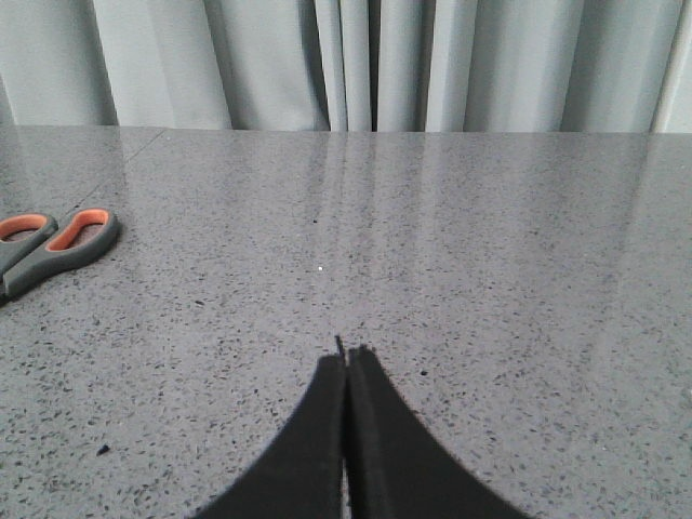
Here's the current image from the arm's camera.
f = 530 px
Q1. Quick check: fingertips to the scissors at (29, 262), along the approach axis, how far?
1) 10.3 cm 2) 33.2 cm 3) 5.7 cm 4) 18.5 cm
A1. 4) 18.5 cm

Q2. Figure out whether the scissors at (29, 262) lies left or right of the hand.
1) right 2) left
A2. 2) left

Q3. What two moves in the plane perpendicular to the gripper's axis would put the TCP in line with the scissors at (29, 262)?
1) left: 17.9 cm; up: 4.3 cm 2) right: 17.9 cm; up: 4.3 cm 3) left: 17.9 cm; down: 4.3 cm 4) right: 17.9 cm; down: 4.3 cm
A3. 3) left: 17.9 cm; down: 4.3 cm

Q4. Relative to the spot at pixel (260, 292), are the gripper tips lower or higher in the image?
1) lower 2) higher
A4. 1) lower

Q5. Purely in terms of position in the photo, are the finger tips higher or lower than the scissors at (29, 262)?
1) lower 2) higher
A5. 1) lower

